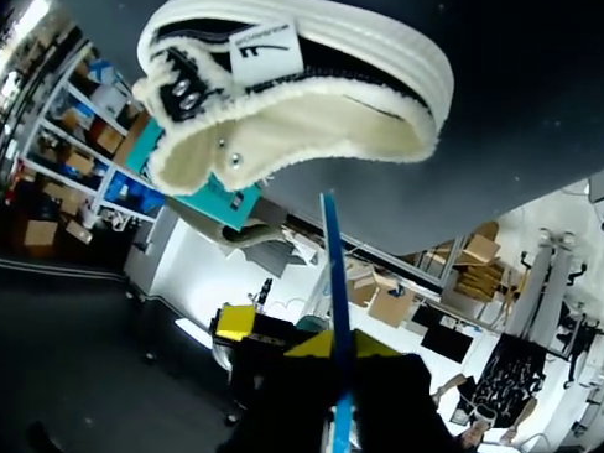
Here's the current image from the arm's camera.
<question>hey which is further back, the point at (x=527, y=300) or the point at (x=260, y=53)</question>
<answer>The point at (x=527, y=300).</answer>
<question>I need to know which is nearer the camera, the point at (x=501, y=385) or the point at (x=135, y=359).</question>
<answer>The point at (x=501, y=385).</answer>
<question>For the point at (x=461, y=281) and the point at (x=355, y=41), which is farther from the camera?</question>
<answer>The point at (x=461, y=281).</answer>
